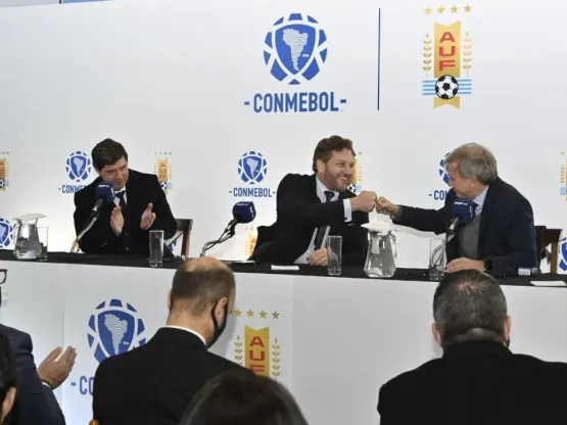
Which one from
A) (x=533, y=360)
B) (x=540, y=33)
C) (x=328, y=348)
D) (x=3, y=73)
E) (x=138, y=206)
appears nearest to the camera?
(x=533, y=360)

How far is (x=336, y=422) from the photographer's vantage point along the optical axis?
3234mm

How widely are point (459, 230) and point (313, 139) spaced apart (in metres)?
2.83

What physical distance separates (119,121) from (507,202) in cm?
400

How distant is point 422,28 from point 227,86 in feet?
4.81

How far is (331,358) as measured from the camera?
10.6 feet

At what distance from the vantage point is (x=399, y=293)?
10.3ft

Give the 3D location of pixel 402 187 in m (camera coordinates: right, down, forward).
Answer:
(0.81, -0.17, 6.04)

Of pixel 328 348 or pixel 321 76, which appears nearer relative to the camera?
pixel 328 348

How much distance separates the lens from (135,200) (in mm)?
4820

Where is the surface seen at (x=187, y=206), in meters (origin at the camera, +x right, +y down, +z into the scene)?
(-0.72, -0.04, 6.56)

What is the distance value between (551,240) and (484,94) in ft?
3.49

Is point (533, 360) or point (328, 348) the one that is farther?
point (328, 348)

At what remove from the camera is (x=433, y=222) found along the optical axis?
4319mm

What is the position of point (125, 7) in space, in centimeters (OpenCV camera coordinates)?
(-122, -158, 674)

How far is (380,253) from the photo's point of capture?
3.32 meters

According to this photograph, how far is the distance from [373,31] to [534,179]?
1.48 meters

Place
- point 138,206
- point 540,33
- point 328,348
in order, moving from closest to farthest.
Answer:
point 328,348, point 138,206, point 540,33

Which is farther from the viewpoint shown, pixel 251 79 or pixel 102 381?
pixel 251 79

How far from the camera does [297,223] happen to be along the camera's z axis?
4.20 m

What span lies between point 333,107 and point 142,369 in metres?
4.36

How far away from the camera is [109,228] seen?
4625 millimetres

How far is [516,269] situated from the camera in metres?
3.30
